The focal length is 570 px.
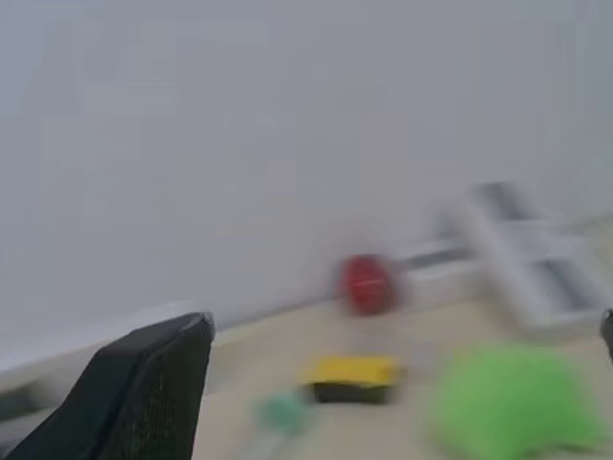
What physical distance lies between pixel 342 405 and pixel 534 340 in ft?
0.55

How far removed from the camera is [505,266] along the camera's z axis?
0.48 meters

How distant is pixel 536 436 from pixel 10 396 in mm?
390

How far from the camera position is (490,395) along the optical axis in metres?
0.33

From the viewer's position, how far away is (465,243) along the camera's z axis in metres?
0.58

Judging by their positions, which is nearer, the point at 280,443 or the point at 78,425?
the point at 78,425

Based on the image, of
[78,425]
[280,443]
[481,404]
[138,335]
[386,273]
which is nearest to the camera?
[78,425]

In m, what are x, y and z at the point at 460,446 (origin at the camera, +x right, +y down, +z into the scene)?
(0.095, 0.133, 0.337)

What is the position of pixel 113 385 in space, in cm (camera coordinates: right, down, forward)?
(-2.3, 1.9, 7.1)

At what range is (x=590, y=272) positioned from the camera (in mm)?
465

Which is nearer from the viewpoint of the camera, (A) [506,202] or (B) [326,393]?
(B) [326,393]

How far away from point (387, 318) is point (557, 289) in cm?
15.9

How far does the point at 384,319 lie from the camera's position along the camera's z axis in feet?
1.77

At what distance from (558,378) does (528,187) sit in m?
0.26

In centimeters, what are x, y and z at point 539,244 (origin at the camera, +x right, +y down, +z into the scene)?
(20.8, 1.3, 49.6)

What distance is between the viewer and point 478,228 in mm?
522

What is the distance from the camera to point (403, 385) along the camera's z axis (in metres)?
0.44

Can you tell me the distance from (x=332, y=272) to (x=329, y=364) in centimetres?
15.3

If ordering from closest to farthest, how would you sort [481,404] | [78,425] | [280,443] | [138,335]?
[78,425]
[138,335]
[481,404]
[280,443]

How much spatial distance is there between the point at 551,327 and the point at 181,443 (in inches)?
15.91

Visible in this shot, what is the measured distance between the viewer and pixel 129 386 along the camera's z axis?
0.07 m

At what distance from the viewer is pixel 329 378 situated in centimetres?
43.6

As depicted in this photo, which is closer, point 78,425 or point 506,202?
point 78,425
